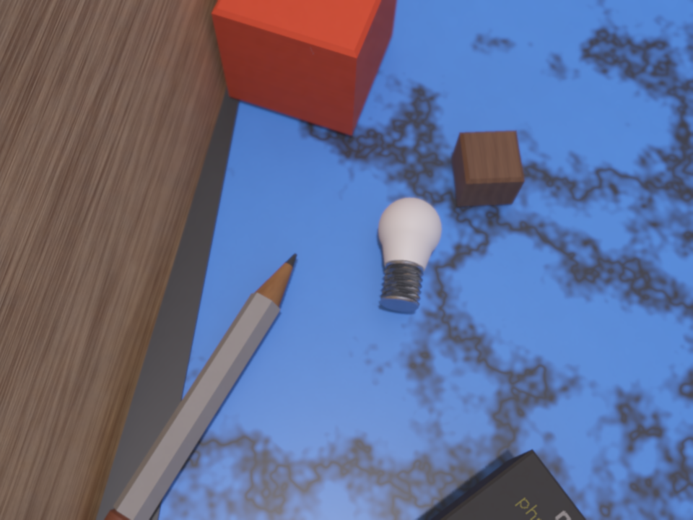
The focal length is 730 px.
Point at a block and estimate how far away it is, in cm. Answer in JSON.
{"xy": [487, 167], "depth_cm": 22.1}
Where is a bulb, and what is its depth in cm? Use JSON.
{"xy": [406, 250], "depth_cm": 21.2}
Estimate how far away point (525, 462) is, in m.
0.180
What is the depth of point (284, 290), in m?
0.217
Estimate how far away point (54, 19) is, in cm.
12.5
